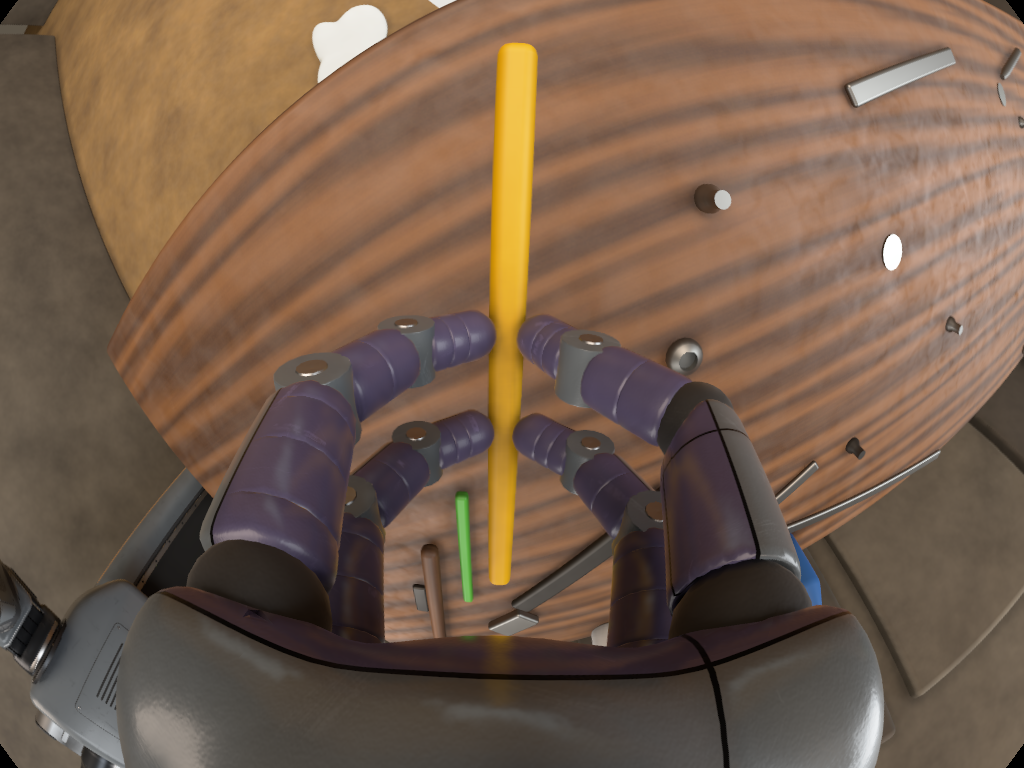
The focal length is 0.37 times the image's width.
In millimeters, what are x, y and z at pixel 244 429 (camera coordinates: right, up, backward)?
(-327, -56, -378)

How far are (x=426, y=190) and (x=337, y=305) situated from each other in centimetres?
13.0

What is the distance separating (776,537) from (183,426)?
60.0 cm

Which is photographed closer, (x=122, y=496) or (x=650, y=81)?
(x=650, y=81)

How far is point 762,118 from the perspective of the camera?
22.2cm

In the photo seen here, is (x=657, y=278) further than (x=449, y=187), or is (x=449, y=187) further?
(x=657, y=278)

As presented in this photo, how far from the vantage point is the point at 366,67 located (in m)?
0.213

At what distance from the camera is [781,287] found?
0.296 meters

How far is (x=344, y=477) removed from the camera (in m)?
0.068

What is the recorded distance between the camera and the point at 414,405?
0.359 metres

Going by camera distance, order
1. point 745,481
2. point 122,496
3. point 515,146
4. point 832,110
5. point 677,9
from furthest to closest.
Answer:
point 122,496 → point 832,110 → point 677,9 → point 515,146 → point 745,481

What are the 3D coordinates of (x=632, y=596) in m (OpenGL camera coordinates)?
(0.031, -0.055, -0.084)

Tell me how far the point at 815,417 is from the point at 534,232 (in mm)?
409

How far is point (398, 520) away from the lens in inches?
17.28

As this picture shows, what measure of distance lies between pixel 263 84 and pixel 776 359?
4.797 feet

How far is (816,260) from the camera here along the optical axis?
11.02 inches

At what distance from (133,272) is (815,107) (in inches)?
82.00

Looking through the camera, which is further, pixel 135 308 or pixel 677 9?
pixel 135 308

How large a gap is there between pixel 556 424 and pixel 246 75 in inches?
57.13

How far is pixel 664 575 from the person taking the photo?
8.6cm

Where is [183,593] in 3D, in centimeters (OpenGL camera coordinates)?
(-3.7, -2.4, -2.6)

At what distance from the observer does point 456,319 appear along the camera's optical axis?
0.129 meters

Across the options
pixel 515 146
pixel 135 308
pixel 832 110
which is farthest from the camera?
pixel 135 308
